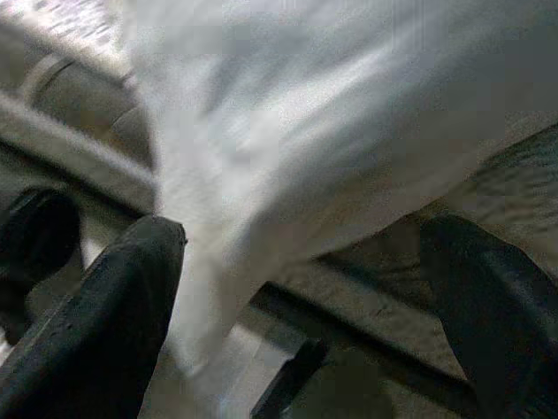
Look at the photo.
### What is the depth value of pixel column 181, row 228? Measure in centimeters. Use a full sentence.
Pixel column 181, row 228 sits 10 cm from the camera.

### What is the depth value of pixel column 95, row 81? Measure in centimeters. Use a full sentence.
Pixel column 95, row 81 sits 23 cm from the camera.

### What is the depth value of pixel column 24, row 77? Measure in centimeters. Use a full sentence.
Pixel column 24, row 77 sits 27 cm from the camera.

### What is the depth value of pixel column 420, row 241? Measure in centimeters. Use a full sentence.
Pixel column 420, row 241 sits 10 cm from the camera.

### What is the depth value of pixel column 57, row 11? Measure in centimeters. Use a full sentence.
Pixel column 57, row 11 sits 25 cm from the camera.

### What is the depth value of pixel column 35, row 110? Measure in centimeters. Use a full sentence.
Pixel column 35, row 110 sits 28 cm from the camera.

